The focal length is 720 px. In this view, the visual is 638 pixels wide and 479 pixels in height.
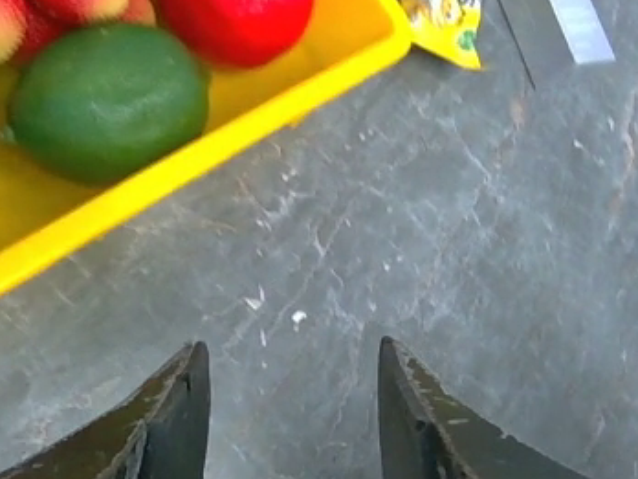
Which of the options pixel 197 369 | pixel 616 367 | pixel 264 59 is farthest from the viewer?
pixel 616 367

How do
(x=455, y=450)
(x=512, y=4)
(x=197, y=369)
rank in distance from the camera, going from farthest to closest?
(x=512, y=4) > (x=197, y=369) > (x=455, y=450)

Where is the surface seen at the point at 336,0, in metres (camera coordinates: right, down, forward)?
(0.009, -0.124, 0.379)

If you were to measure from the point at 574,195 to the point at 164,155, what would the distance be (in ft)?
1.018

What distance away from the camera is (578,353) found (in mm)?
453

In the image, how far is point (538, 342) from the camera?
43.9 cm

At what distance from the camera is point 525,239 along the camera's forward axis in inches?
18.06

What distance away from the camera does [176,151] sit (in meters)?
0.303

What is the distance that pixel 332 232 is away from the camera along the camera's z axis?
0.387 metres

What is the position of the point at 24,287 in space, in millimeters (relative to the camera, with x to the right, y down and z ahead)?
(-125, 20, 301)

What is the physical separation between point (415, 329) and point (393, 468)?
276 millimetres

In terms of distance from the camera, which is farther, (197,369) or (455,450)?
(197,369)

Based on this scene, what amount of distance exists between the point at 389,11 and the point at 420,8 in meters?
0.082

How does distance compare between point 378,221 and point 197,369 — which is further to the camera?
point 378,221

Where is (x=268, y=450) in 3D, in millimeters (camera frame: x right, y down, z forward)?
(-24, 99, 333)

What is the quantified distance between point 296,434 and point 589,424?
0.667ft

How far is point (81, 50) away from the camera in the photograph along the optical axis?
281mm

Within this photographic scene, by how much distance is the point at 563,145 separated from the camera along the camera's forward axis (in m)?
0.505

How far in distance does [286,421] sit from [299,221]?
0.340 ft

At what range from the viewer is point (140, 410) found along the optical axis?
0.340 ft

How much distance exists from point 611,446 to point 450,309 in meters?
0.142

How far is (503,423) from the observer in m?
0.407

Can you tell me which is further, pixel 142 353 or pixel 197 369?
pixel 142 353
